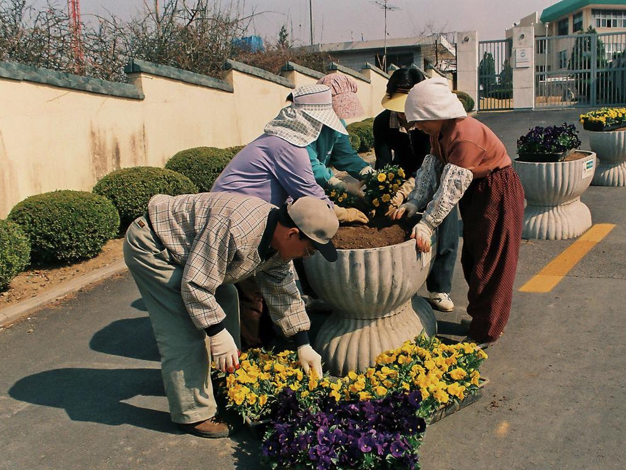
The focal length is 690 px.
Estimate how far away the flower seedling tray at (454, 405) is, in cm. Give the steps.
Edges: (428, 424), (488, 380)
Physical size ≈ 39.9 cm
Apparent size = √((488 − 428)² + (424 − 380)²) = 74 px
Distance from the camera = focal length × physical size / apparent size = 690 × 39.9 / 74 = 372.0 cm
